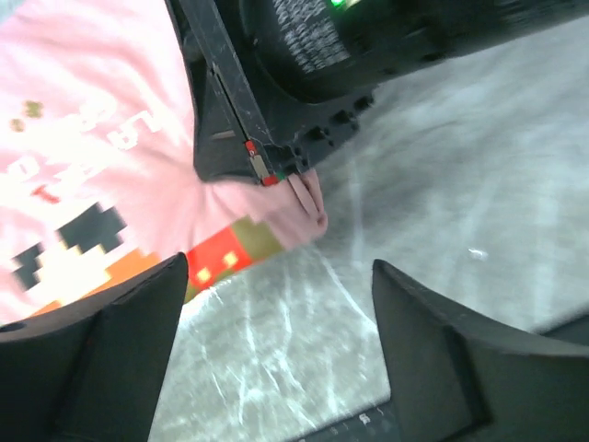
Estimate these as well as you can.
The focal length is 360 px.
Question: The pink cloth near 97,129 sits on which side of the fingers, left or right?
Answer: left

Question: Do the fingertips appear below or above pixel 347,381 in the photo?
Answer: above

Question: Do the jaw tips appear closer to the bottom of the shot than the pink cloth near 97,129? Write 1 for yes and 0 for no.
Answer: 1

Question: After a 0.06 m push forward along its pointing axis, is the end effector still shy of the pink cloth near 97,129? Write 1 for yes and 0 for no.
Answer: 1

